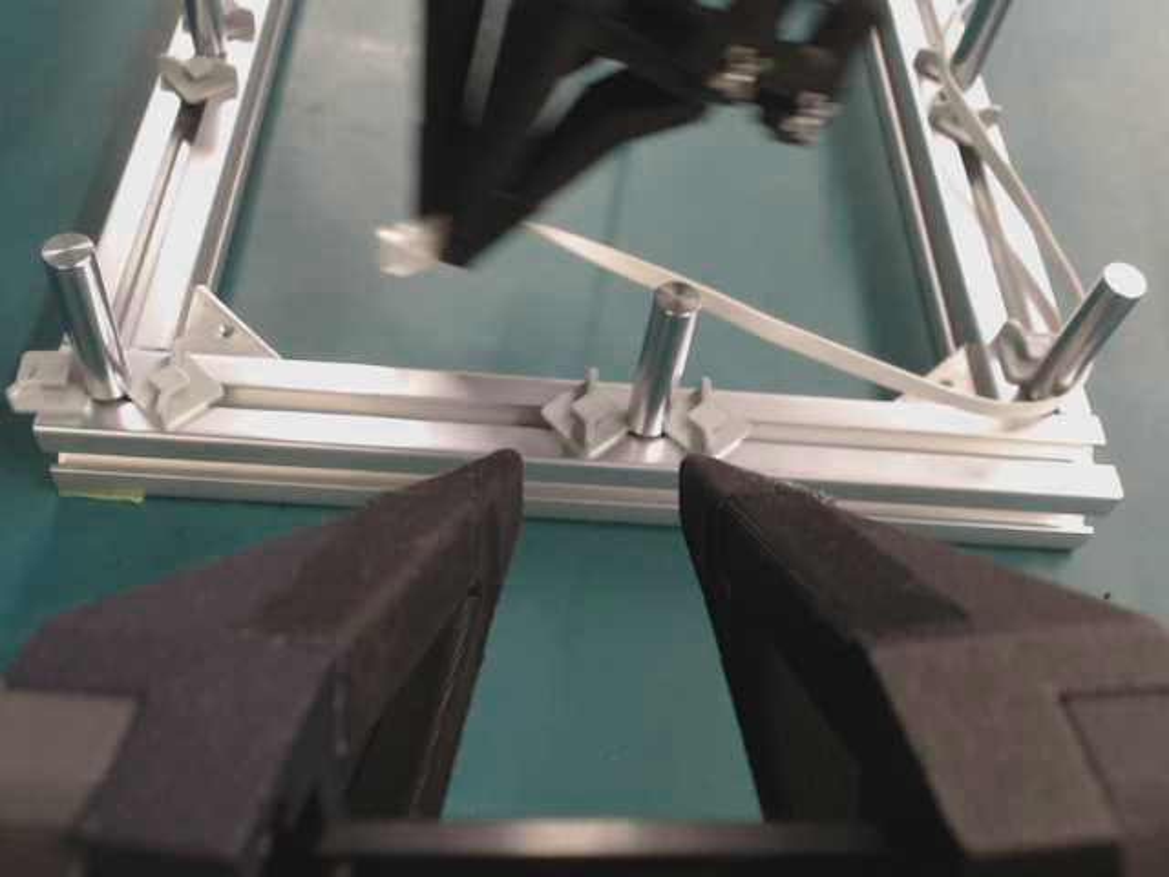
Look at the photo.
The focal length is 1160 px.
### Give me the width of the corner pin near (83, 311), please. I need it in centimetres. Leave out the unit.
1.2

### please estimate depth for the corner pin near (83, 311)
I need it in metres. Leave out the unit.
0.286

